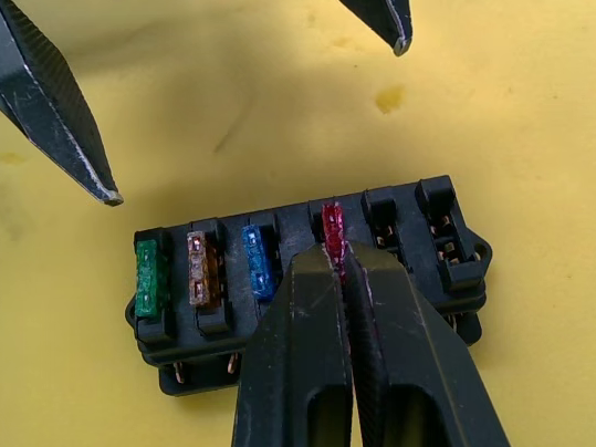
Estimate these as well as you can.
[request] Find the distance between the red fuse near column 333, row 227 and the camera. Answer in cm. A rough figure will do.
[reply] 11 cm, roughly.
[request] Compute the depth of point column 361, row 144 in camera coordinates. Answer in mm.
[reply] That's 162 mm.
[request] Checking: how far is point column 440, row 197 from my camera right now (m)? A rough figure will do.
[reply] 0.12 m or so.
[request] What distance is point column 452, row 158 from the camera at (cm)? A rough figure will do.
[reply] Estimated at 15 cm.
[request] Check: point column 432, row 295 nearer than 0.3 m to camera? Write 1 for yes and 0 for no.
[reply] 1
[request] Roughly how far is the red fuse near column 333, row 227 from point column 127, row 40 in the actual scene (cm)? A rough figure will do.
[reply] Somewhere around 15 cm.
